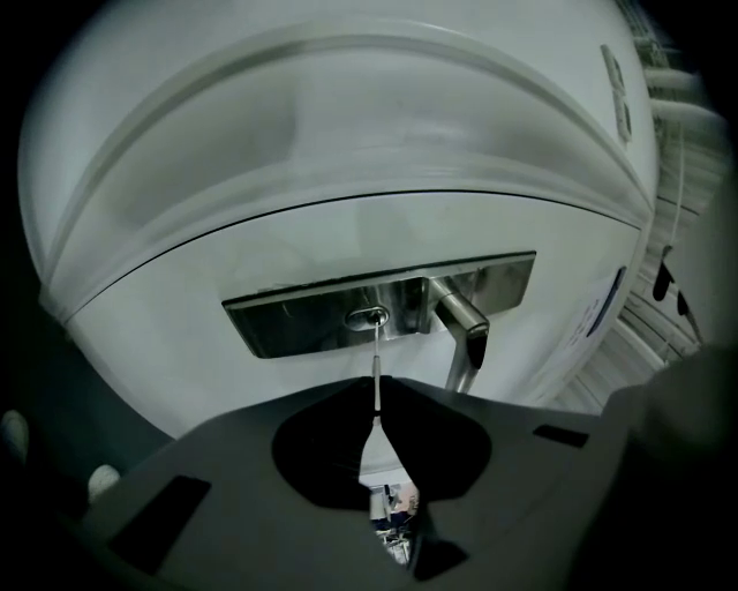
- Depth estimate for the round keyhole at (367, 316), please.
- It's roughly 0.147 m from the lens.
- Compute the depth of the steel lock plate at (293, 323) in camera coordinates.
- Approximately 0.140 m.
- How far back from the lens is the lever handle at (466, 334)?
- Estimated at 0.113 m.
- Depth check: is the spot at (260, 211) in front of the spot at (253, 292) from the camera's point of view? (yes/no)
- Yes.
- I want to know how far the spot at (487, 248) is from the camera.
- Somewhere near 0.145 m.
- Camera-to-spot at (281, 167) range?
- Maybe 0.089 m.
